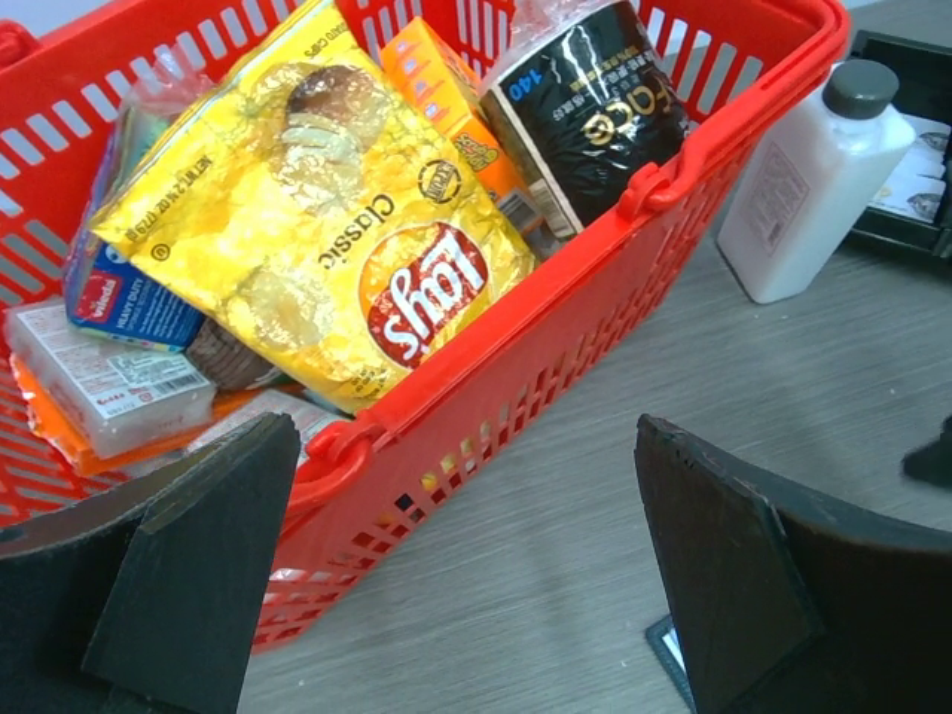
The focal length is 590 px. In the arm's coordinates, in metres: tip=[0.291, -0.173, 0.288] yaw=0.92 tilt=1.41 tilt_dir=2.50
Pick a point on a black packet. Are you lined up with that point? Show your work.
Black packet: at (595, 104)
Spot straight below the gripper: (504, 598)
Offset right in the picture ≈ 0.062 m
Offset up in the picture ≈ 0.208 m
Picture right, in the arm's axes = (cos(yaw), sin(yaw)) = (cos(0.92), sin(0.92)) = (0.606, 0.796)
Picture up, in the arm's axes = (-sin(yaw), cos(yaw)) = (-0.796, 0.606)
Move = offset right × picture right + offset up × picture up = 0.062 × (0.606, 0.796) + 0.208 × (-0.796, 0.606) = (-0.128, 0.175) m
Target = tip + move = (0.291, -0.173) + (-0.128, 0.175) = (0.163, 0.002) m
Length of the move = √((-0.128)² + 0.175²) = 0.217 m
Lined up (within 0.02 m)? 0.217 ≥ 0.02, so no
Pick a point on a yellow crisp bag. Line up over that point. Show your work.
Yellow crisp bag: at (320, 208)
Spot straight below the gripper: (504, 598)
Offset right in the picture ≈ -0.090 m
Offset up in the picture ≈ 0.176 m
Picture right, in the arm's axes = (cos(yaw), sin(yaw)) = (cos(0.92), sin(0.92)) = (0.606, 0.796)
Picture up, in the arm's axes = (-sin(yaw), cos(yaw)) = (-0.796, 0.606)
Move = offset right × picture right + offset up × picture up = -0.090 × (0.606, 0.796) + 0.176 × (-0.796, 0.606) = (-0.195, 0.035) m
Target = tip + move = (0.291, -0.173) + (-0.195, 0.035) = (0.096, -0.138) m
Length of the move = √((-0.195)² + 0.035²) = 0.198 m
Lined up before the move (within 0.02 m)? 0.198 ≥ 0.02, so no
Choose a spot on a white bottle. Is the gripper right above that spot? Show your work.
White bottle: at (811, 186)
Spot straight below the gripper: (504, 598)
Offset right in the picture ≈ 0.203 m
Offset up in the picture ≈ 0.215 m
Picture right, in the arm's axes = (cos(yaw), sin(yaw)) = (cos(0.92), sin(0.92)) = (0.606, 0.796)
Picture up, in the arm's axes = (-sin(yaw), cos(yaw)) = (-0.796, 0.606)
Move = offset right × picture right + offset up × picture up = 0.203 × (0.606, 0.796) + 0.215 × (-0.796, 0.606) = (-0.048, 0.292) m
Target = tip + move = (0.291, -0.173) + (-0.048, 0.292) = (0.243, 0.119) m
Length of the move = √((-0.048)² + 0.292²) = 0.296 m
Lined up (within 0.02 m)? 0.296 ≥ 0.02, so no
